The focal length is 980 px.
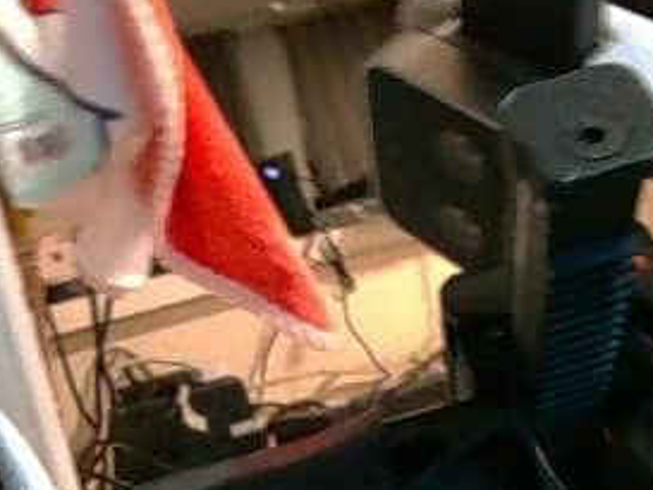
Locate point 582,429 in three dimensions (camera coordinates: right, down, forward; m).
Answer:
(0.028, 0.021, 0.110)

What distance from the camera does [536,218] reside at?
10.1 centimetres

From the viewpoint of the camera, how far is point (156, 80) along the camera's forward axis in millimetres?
505

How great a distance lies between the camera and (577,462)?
0.111 metres

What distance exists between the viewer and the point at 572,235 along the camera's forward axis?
102mm

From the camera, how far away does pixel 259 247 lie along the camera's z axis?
1.810ft

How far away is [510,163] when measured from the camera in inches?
4.02

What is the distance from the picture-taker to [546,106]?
4.00 inches

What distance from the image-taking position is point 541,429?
109mm

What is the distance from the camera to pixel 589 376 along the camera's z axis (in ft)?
0.342

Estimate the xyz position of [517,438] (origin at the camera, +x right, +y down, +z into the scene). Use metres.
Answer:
(0.022, 0.023, 0.115)
